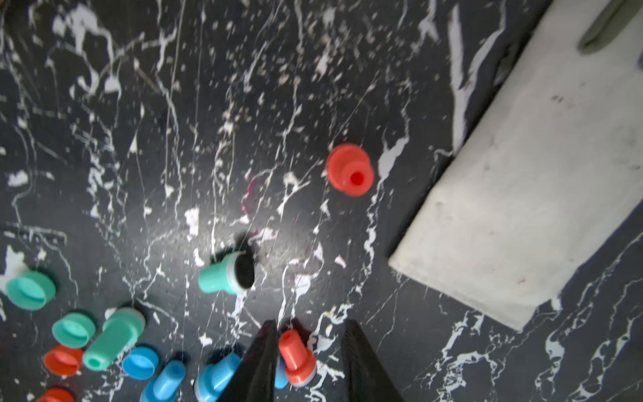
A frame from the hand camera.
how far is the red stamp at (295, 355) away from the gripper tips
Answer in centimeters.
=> 10.3 cm
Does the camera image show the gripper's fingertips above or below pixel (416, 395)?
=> above
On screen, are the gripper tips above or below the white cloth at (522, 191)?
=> below
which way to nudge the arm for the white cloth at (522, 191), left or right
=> right
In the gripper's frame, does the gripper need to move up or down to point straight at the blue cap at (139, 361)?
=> down
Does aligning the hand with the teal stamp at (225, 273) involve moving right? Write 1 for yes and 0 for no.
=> 0
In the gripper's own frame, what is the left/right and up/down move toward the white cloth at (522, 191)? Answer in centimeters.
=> 14.1 cm right, then 2.7 cm up
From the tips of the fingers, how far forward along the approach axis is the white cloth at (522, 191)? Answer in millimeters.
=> 78 mm
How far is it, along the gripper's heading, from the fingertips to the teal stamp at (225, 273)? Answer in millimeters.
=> 48 mm
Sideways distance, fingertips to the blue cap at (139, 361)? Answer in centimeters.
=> 15.2 cm left
